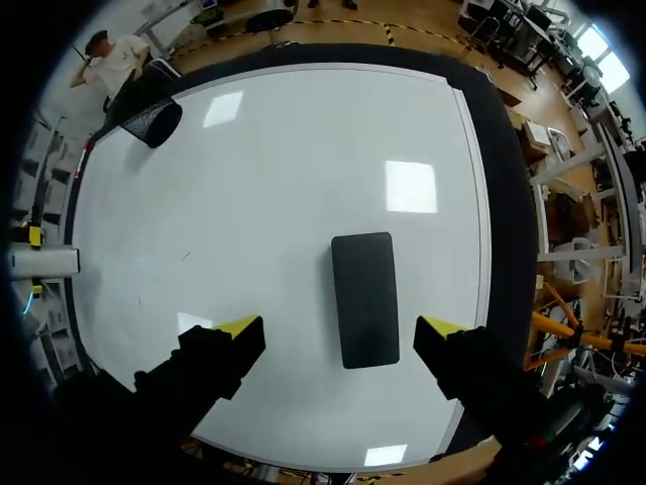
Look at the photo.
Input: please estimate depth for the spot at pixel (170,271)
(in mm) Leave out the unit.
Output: 201
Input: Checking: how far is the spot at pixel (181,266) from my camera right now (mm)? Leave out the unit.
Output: 201
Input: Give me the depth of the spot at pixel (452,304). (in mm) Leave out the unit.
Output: 190
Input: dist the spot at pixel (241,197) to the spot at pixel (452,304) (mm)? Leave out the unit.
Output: 247
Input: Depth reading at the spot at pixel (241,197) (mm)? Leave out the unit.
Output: 204
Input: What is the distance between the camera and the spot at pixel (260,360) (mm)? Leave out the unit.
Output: 190
